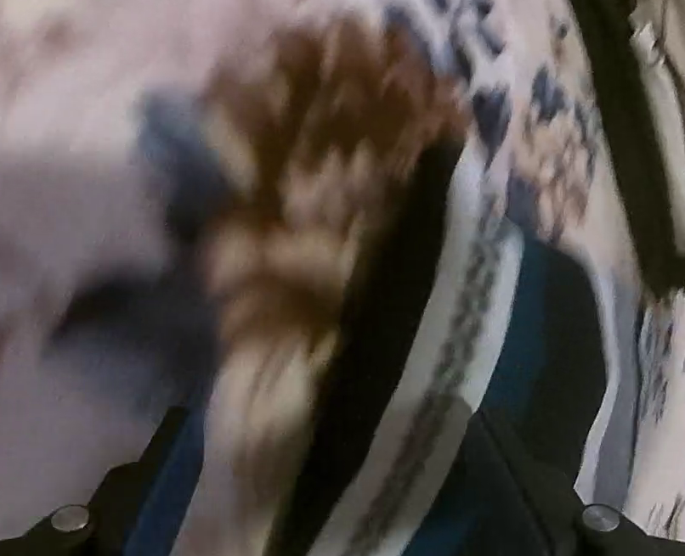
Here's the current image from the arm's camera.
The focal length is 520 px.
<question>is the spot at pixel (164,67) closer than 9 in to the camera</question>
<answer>Yep.</answer>
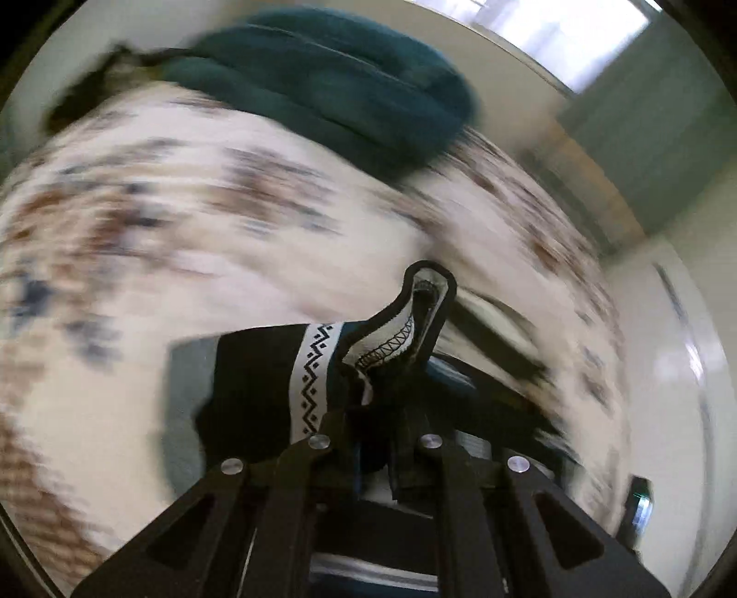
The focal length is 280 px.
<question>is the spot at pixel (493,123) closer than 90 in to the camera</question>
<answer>Yep.</answer>
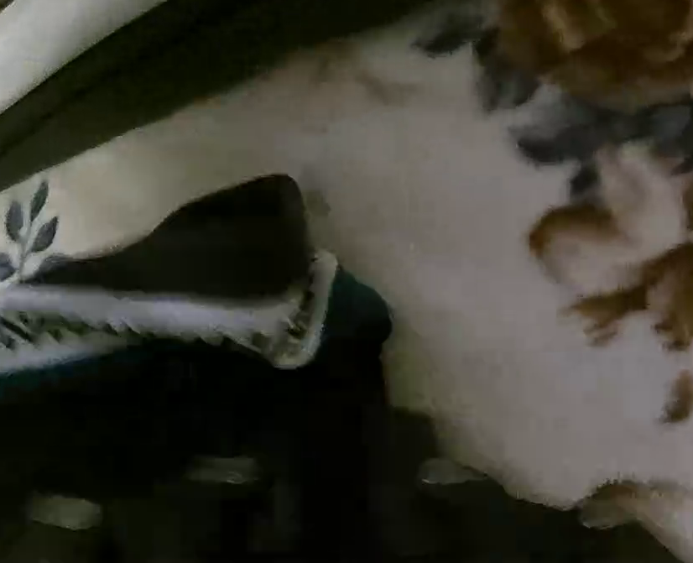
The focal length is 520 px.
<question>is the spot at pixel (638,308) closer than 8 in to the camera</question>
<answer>Yep.</answer>
